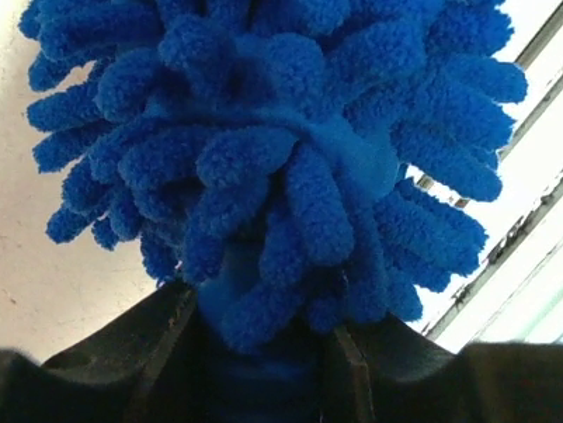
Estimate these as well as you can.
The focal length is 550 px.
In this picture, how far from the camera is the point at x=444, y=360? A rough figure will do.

7 centimetres.

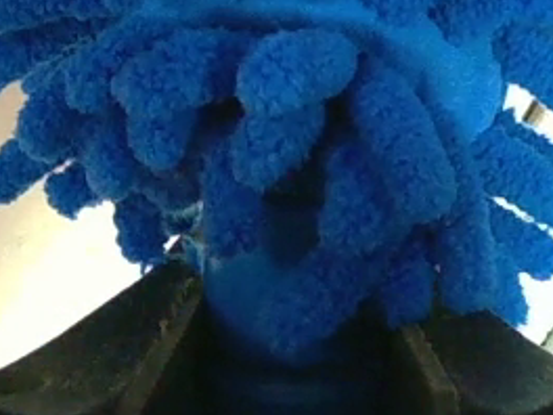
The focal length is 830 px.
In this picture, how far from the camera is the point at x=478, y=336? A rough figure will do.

9 centimetres.

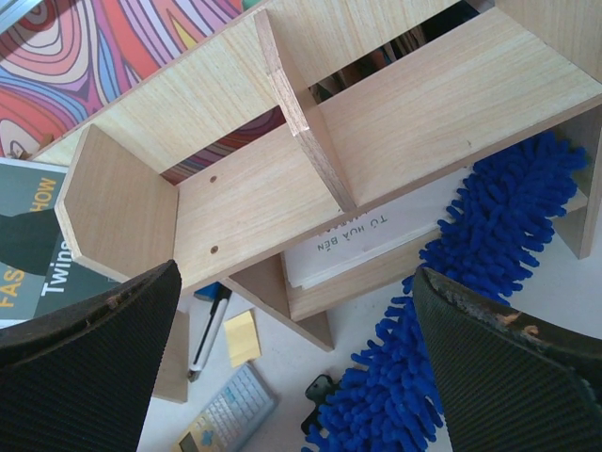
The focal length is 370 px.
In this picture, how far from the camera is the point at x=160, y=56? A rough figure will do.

64 centimetres.

